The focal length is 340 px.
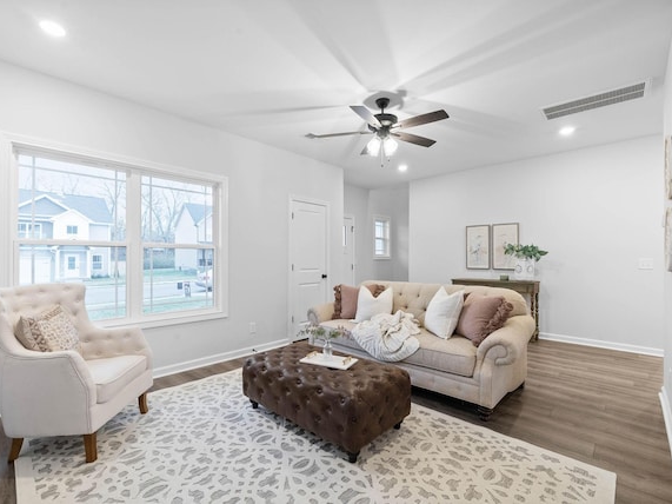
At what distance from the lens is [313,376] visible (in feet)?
7.64

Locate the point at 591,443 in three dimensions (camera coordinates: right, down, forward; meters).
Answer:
(1.69, 1.27, 2.28)

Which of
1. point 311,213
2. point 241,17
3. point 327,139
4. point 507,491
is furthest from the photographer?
point 311,213

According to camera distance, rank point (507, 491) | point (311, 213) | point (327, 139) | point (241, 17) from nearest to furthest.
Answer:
1. point (507, 491)
2. point (241, 17)
3. point (327, 139)
4. point (311, 213)

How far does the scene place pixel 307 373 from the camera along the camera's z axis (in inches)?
93.3

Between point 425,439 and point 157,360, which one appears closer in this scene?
point 425,439

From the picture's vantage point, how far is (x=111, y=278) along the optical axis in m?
3.34

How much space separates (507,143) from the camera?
14.9 ft

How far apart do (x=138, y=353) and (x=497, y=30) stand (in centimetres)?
349

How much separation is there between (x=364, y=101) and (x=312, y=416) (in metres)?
2.78

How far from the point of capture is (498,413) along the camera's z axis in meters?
2.69

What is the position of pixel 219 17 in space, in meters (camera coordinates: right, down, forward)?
(-0.76, -1.52, 2.21)

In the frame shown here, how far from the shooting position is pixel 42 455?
2.10 meters

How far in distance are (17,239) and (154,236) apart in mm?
1101

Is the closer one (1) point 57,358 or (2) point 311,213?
(1) point 57,358

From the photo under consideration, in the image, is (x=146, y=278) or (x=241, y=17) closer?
(x=241, y=17)

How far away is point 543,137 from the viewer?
4321mm

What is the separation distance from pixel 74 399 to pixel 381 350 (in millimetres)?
2229

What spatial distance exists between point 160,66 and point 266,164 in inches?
75.2

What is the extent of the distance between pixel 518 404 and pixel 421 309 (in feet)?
3.82

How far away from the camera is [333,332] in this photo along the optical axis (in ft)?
8.62

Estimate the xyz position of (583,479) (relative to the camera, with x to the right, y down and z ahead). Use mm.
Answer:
(1368, 1261, 1901)

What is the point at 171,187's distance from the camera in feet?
12.4
